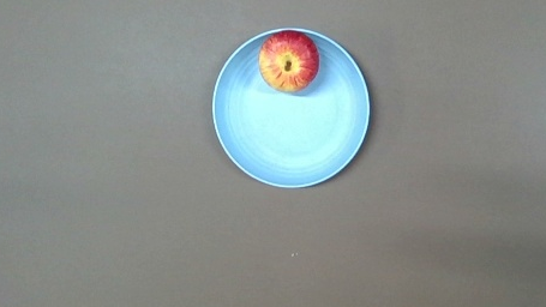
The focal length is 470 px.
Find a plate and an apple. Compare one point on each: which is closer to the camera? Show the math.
Plate: at (289, 139), depth: about 60.3 cm
Apple: at (287, 52), depth: about 54.1 cm
Depths: 54.1 < 60.3
Closer to the camera: apple
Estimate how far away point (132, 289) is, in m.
0.648
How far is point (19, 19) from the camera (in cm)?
61.5
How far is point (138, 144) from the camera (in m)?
0.624
